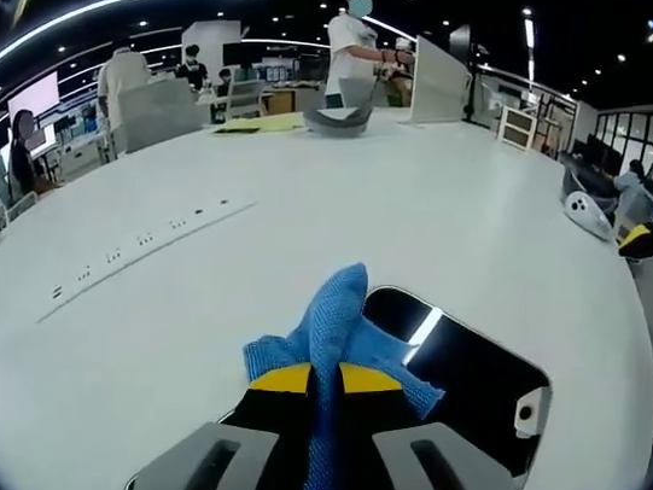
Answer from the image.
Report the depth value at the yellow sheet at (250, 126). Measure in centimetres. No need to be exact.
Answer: 66 cm
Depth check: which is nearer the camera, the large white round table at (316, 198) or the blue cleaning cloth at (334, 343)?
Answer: the blue cleaning cloth
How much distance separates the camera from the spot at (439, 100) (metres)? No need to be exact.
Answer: 0.94 m
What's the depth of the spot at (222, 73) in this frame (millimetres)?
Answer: 3637 mm
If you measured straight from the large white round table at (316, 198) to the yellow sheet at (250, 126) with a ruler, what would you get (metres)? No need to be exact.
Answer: 0.50 m
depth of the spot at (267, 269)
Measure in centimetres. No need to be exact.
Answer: 20 cm
